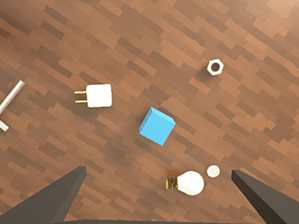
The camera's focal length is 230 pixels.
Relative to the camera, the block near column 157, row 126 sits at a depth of 0.307 meters.
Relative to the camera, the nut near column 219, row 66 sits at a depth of 0.324 meters.
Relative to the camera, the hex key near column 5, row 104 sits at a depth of 0.324 meters.
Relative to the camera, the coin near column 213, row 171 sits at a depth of 0.356 meters.
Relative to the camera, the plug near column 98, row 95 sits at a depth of 0.314 meters.
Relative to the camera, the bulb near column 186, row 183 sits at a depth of 0.330 meters.
